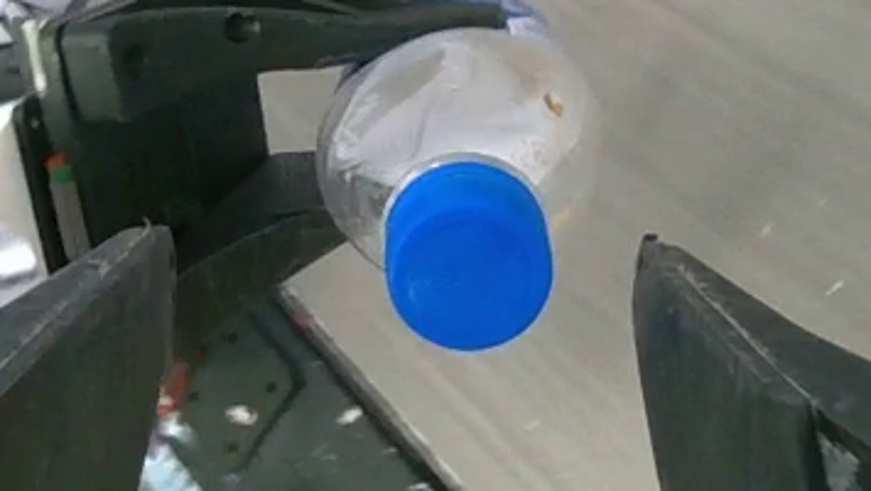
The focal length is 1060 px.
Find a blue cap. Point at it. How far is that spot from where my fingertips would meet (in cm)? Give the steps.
Where the fingertips would meet: pixel (395, 261), depth ~ 14.9 cm
Blue cap: pixel (467, 229), depth ~ 18.3 cm
Forward = object depth - fingertip depth = 18.3 - 14.9 = 3.4 cm
Right of the fingertips ~ 1.2 cm
Down from the fingertips ~ -0.2 cm
Straight-line distance = sqrt(forward**2 + right**2 + down**2) = sqrt(3.4**2 + 1.2**2 + (-0.2)**2) = 3.6 cm
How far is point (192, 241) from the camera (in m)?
0.275
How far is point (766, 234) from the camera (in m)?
0.420
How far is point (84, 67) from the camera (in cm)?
23.3
